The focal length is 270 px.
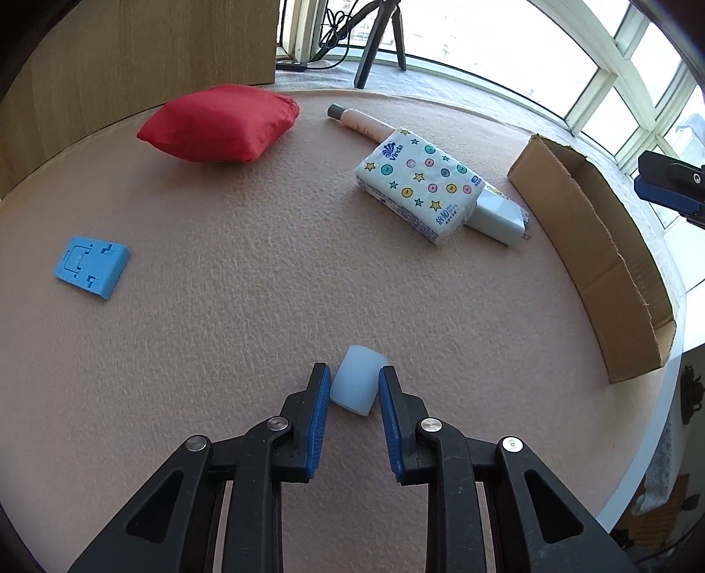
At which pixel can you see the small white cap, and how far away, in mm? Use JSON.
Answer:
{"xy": [358, 380], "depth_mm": 120}

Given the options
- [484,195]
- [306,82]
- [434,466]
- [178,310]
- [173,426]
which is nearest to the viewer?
[434,466]

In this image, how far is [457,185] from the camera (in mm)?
151

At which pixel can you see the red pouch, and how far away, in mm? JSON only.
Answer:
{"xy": [220, 124], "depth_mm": 130}

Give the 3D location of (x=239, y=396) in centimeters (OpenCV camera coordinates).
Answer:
(-5.4, 4.5, 11.4)

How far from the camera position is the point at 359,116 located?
20.5 cm

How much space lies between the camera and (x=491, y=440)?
0.411 ft

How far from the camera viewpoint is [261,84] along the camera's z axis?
0.252m

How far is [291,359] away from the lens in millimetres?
127

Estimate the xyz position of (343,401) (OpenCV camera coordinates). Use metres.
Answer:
(-0.005, 0.045, 0.116)

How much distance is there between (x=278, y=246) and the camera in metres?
0.151

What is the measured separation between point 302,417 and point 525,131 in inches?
22.31

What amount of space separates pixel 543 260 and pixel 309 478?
243 mm

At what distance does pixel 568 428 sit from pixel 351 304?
182 mm

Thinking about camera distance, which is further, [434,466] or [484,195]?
[484,195]

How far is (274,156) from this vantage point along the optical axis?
0.185m

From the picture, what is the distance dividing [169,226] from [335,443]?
0.164m

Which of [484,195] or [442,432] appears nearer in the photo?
[442,432]

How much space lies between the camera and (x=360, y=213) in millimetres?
174
